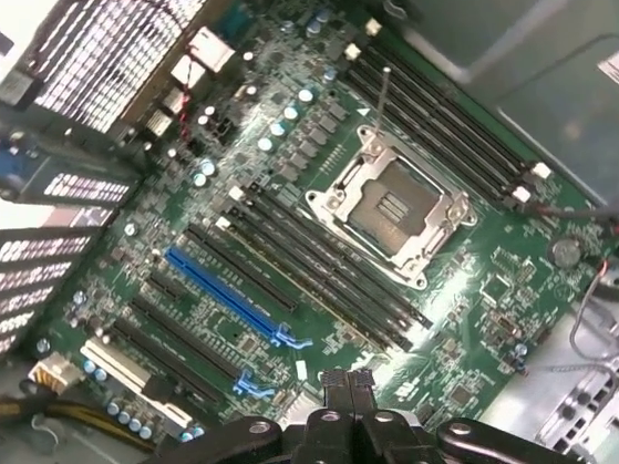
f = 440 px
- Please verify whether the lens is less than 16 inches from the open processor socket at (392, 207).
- Yes.
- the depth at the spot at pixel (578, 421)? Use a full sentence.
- The spot at pixel (578, 421) lies at roughly 12.1 inches from the camera.
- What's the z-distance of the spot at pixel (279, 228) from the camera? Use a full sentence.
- The camera is separated from the spot at pixel (279, 228) by 11.5 inches.
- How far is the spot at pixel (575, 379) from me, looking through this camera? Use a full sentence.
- In this image, the depth of the spot at pixel (575, 379) is roughly 12.1 inches.
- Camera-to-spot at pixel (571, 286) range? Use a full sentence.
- Looking through the camera, the spot at pixel (571, 286) is about 11.9 inches away.
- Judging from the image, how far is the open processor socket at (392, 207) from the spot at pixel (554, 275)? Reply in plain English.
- Straight-line distance, the open processor socket at (392, 207) to the spot at pixel (554, 275): 4.9 inches.
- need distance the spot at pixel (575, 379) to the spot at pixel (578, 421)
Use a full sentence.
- The vector from the spot at pixel (575, 379) to the spot at pixel (578, 421) has a length of 1.2 inches.
